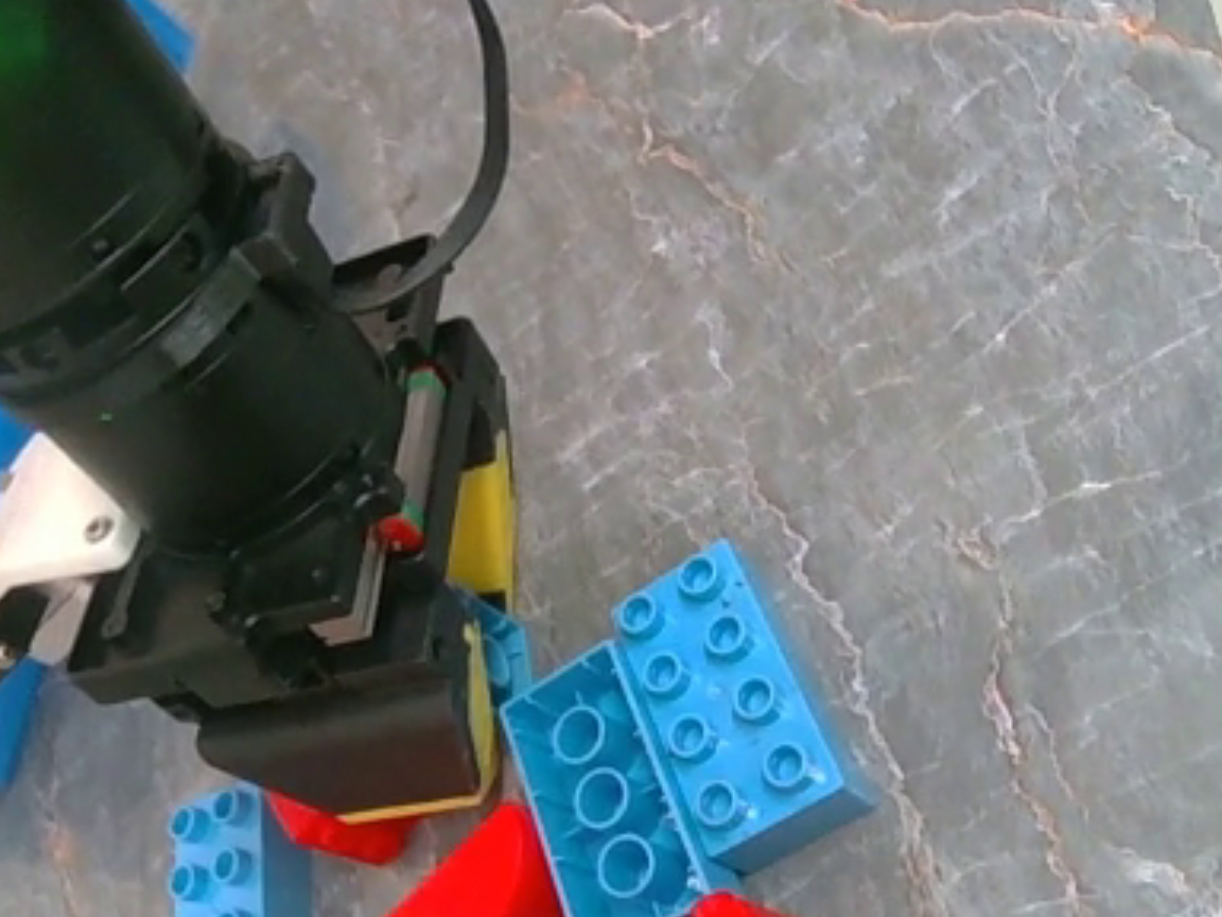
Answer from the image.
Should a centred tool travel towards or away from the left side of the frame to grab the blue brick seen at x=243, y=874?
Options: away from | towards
towards

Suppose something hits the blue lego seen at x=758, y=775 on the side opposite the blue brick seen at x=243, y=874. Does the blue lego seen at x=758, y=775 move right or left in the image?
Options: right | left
left

